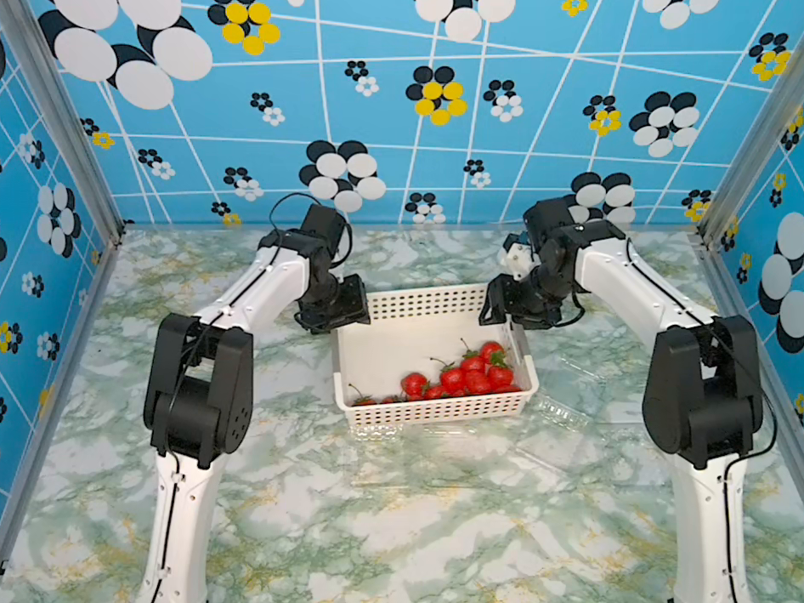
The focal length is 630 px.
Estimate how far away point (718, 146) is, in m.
1.114
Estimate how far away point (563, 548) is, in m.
0.851
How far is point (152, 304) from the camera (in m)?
1.118
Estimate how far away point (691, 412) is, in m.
0.594
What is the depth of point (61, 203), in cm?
110.4
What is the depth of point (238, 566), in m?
0.838
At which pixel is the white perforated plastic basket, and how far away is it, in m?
(421, 355), 1.046 m
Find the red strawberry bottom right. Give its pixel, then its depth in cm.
(500, 378), 98.5 cm
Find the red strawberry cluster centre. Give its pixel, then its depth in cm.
(472, 377), 97.5 cm
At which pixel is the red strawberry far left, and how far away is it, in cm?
(414, 383), 97.5 cm
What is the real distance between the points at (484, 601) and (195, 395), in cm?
48.3
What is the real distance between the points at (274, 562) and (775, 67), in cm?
106.7
